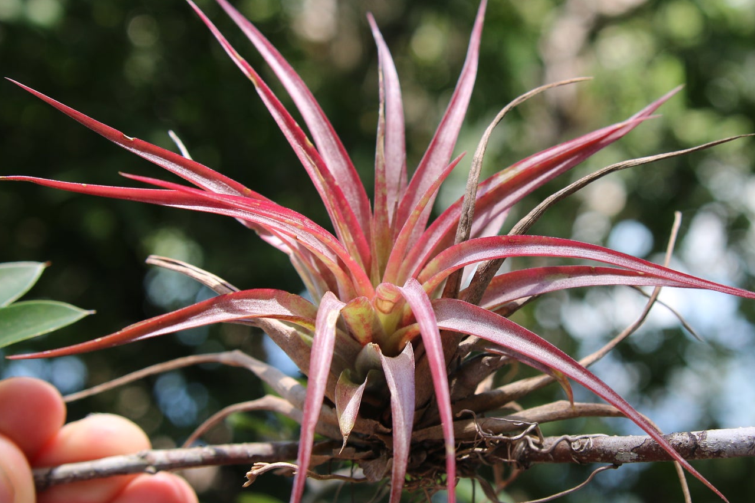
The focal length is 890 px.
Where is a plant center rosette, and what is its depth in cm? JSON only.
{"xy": [391, 272], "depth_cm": 16.2}
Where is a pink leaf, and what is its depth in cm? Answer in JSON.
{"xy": [230, 210], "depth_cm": 15.2}
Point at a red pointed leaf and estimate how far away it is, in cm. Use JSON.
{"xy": [568, 253], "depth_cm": 14.7}
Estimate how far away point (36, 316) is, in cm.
18.0
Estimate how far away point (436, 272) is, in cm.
15.6
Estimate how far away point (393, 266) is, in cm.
16.2
